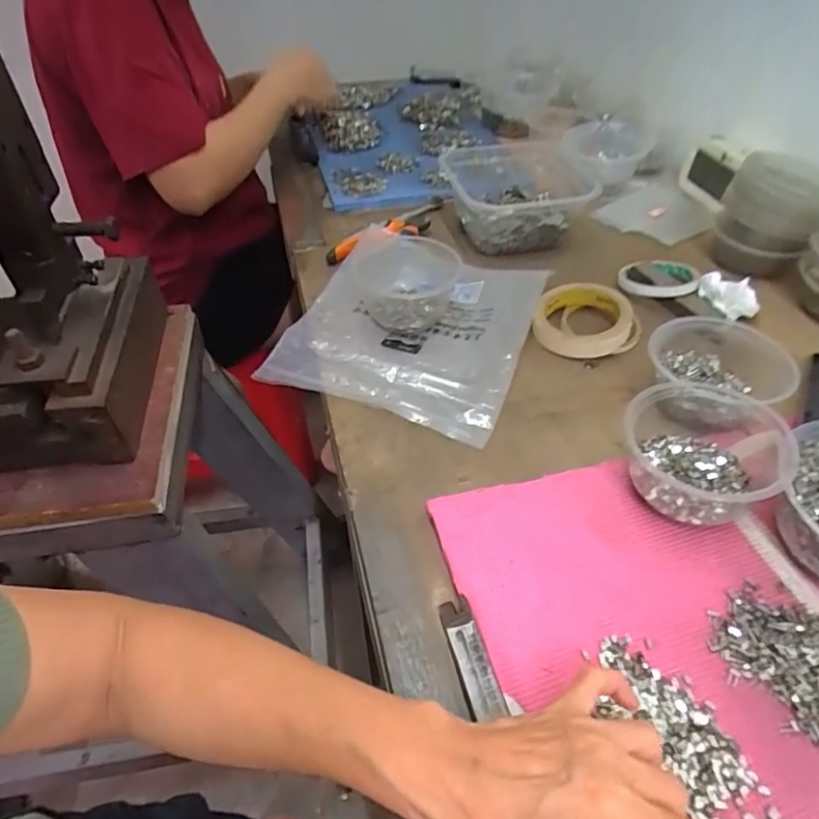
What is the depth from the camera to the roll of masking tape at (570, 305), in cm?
59.1
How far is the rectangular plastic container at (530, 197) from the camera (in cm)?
75.4
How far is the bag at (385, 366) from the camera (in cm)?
58.9
